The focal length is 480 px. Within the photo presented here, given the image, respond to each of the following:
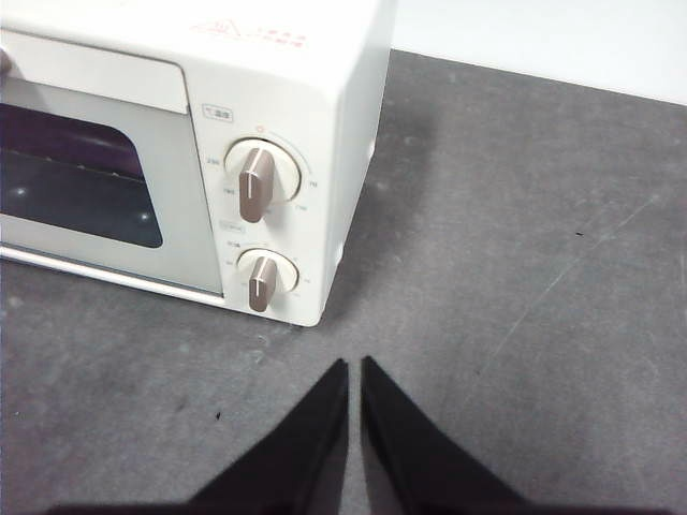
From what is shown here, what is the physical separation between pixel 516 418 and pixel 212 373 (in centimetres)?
20.3

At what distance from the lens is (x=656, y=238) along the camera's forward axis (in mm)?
450

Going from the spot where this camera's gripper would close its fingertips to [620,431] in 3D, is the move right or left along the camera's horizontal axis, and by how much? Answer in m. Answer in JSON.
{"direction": "right", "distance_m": 0.177}

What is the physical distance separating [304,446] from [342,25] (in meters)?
0.20

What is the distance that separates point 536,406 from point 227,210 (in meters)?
0.24

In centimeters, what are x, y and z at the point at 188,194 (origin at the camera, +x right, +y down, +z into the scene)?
(-8.5, -3.2, 25.1)

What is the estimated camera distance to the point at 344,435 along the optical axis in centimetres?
10.4

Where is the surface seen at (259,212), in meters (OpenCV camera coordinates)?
(-0.043, -0.020, 0.222)

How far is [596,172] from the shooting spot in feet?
1.67

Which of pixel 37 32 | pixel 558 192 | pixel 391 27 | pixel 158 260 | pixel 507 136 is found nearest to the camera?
pixel 37 32

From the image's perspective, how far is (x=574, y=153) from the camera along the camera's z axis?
0.53 metres

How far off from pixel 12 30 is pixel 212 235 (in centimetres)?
12.6

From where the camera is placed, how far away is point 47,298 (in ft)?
1.13

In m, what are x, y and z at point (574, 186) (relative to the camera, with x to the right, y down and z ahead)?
(0.224, -0.071, 0.490)

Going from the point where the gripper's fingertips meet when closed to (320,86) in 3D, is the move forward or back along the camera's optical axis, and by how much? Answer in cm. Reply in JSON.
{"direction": "forward", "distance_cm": 6.7}

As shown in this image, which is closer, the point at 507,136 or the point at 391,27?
the point at 391,27

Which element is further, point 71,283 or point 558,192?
point 558,192

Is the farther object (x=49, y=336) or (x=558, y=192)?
(x=558, y=192)

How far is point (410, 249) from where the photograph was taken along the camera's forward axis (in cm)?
41.1

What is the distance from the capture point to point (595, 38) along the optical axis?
0.59m

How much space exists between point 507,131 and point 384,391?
50.2cm

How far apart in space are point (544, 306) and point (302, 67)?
0.929 feet

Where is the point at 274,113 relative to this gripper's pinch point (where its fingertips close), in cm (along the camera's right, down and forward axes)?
(-3.3, -8.9, 7.8)

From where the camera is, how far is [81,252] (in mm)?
317

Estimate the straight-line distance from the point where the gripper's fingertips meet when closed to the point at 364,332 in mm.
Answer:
232

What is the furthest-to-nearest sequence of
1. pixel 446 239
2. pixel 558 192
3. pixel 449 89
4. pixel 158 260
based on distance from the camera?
pixel 449 89, pixel 558 192, pixel 446 239, pixel 158 260

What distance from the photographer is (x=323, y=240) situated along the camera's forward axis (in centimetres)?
25.4
